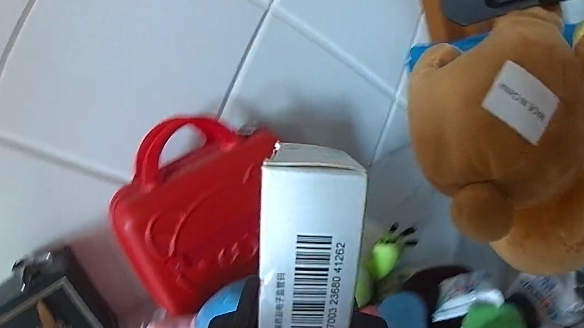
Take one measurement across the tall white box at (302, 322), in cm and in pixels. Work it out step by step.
Physical size ≈ 2.3 cm
Endpoints: (258, 321), (350, 325)
Size in pixels = √((350 − 258)² + (325 − 321)²) = 92 px
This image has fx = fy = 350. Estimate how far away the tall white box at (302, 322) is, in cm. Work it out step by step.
Distance = focal length × physical size ÷ size in pixels = 350 × 2.3 ÷ 92 = 8.7 cm
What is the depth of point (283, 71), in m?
0.684
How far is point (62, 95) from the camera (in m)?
0.467
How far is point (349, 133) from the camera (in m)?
0.819
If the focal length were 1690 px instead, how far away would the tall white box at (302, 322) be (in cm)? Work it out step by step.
Distance = focal length × physical size ÷ size in pixels = 1690 × 2.3 ÷ 92 = 42.2 cm
